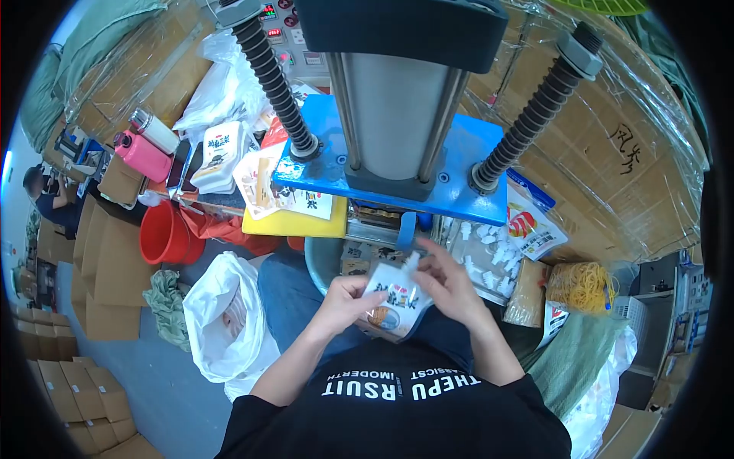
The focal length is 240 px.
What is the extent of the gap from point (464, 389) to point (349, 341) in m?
0.283

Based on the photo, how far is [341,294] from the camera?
12.75 inches

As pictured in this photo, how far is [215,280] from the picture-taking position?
0.672m

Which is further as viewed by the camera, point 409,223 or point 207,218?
point 207,218

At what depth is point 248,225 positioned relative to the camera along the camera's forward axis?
0.434m

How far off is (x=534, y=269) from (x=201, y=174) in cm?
72.5

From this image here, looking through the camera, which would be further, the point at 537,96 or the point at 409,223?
the point at 409,223

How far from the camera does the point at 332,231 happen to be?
41.9cm

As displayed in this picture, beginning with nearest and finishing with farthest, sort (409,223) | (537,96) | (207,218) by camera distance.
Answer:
(537,96), (409,223), (207,218)

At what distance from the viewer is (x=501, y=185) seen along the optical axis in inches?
7.86

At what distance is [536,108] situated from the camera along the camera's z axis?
98 mm

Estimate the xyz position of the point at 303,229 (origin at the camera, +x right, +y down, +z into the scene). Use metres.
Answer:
(-0.105, 0.008, 0.423)

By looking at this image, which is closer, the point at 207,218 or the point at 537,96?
the point at 537,96

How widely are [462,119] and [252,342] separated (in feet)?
2.487

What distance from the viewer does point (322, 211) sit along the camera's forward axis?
415mm

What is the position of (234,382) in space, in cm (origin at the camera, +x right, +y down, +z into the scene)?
(-42.3, 52.3, 57.0)

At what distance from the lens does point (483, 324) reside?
27.4 centimetres

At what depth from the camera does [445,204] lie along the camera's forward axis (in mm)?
203

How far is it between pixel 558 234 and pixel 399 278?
275mm

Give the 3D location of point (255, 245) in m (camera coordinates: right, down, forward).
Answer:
(-0.521, 0.097, 1.075)

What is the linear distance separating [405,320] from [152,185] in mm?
829

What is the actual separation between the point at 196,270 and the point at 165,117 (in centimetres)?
92.5

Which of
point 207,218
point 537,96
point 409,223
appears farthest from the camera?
point 207,218
